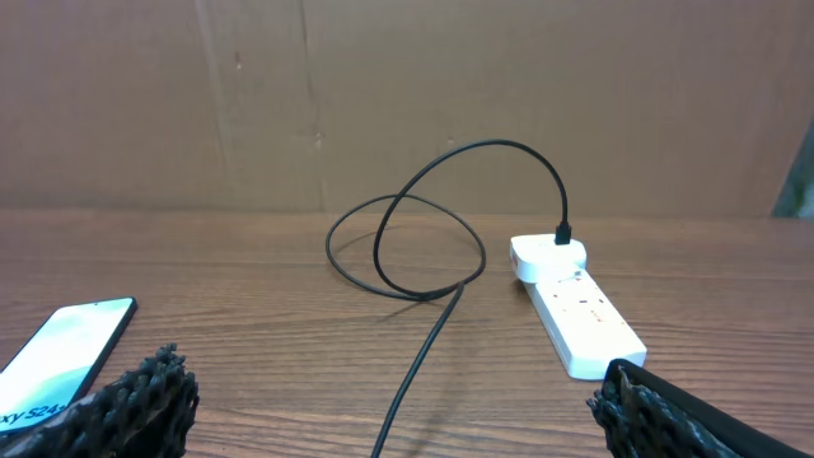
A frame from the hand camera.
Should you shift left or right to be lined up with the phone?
left
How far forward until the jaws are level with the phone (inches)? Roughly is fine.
7
